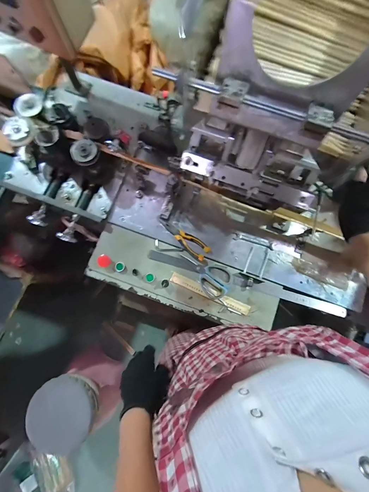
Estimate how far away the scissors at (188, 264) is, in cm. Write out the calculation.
Edges: (158, 248), (227, 293)
Physical size parallel to the image plane: about 25.4 cm
Size in the image = sqrt((227 - 158)^2 + (293 - 248)^2) = 82 px
Focal length: about 230 px
Distance = focal length * physical size / size in the image = 230 * 25.4 / 82 = 71.2 cm
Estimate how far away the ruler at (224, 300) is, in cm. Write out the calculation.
Edges: (171, 277), (249, 312)
Physical size parallel to the image plane: about 26.4 cm
Size in the image = sqrt((249 - 171)^2 + (312 - 277)^2) = 85 px
Distance = focal length * physical size / size in the image = 230 * 26.4 / 85 = 71.4 cm
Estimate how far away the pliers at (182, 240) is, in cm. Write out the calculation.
Edges: (159, 218), (204, 256)
Physical size parallel to the image plane: about 18.5 cm
Size in the image = sqrt((204 - 159)^2 + (256 - 218)^2) = 59 px
Distance = focal length * physical size / size in the image = 230 * 18.5 / 59 = 72.1 cm
